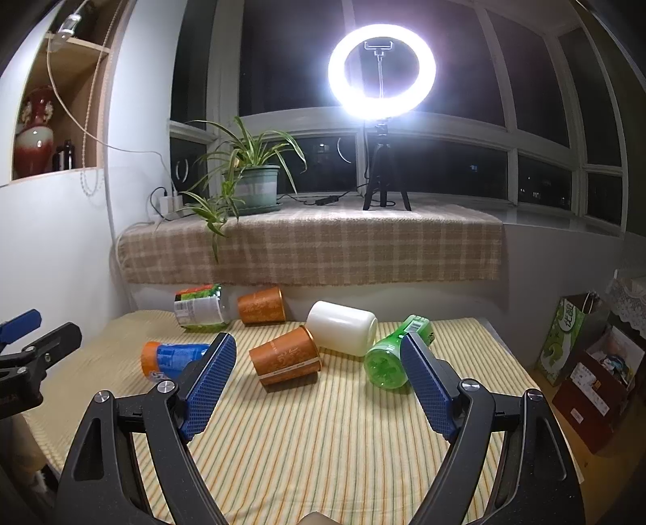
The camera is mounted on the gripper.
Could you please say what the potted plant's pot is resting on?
The checked cloth on the windowsill
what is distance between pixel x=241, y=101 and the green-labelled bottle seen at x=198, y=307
1130 mm.
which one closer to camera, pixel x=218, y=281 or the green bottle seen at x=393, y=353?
The green bottle seen at x=393, y=353.
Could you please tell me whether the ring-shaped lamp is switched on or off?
Switched on
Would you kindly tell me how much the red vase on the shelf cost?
I can't tell its price from the photo.
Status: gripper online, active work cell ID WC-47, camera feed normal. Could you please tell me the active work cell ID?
WC-47
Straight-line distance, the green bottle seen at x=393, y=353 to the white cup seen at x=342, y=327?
91 mm.
